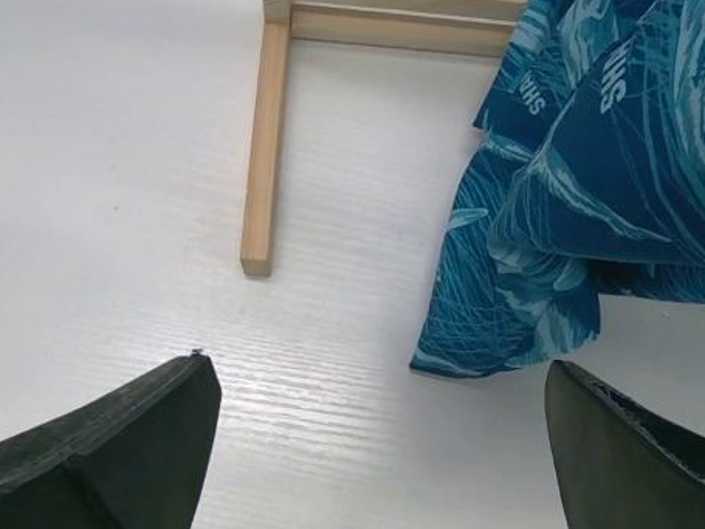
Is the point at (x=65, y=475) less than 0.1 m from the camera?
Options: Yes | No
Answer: Yes
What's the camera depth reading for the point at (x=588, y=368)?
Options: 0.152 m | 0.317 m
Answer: 0.317 m
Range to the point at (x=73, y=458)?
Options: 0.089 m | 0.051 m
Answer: 0.089 m
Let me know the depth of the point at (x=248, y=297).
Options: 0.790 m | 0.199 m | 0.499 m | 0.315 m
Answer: 0.315 m
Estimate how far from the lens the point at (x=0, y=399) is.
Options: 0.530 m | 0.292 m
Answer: 0.292 m
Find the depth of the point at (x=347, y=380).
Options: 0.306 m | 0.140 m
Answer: 0.306 m
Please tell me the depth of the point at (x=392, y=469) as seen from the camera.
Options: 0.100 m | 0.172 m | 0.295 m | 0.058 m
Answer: 0.295 m
